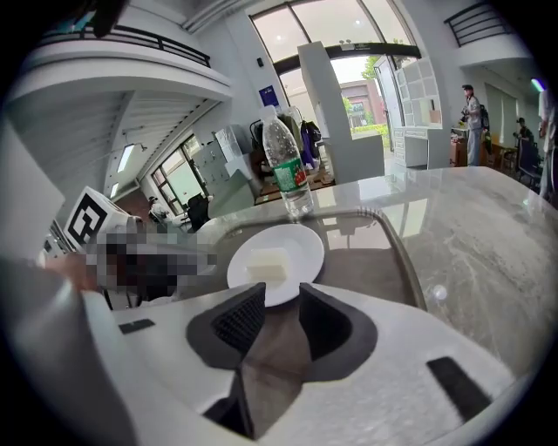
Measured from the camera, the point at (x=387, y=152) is 280 centimetres away.
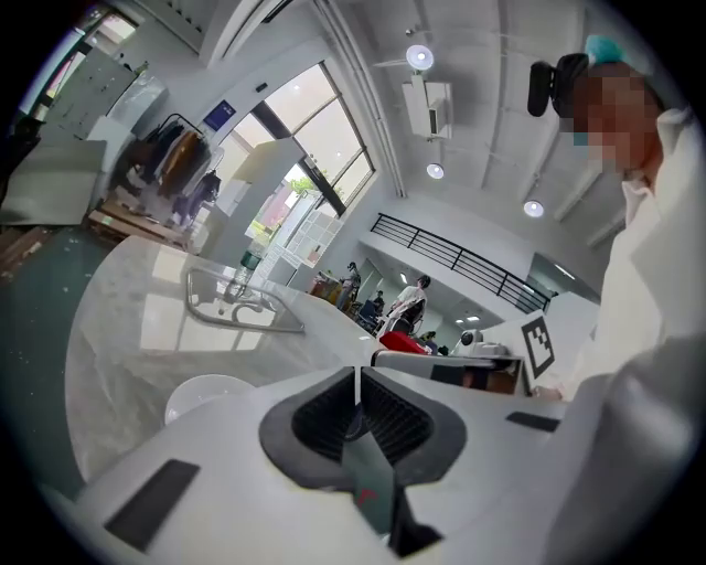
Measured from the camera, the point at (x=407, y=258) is 492 centimetres away.
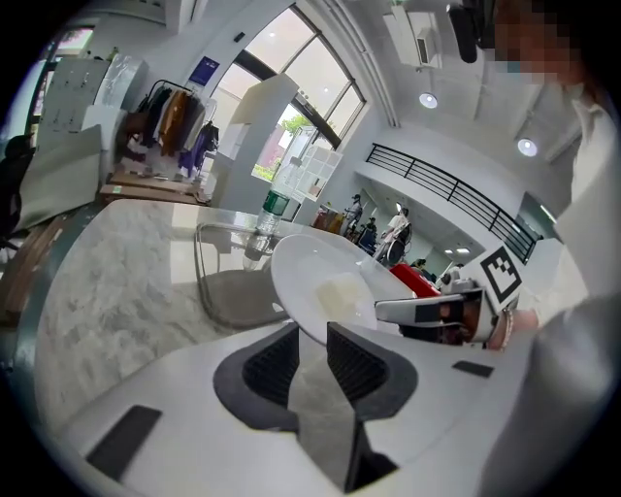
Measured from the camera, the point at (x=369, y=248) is 365 centimetres away.
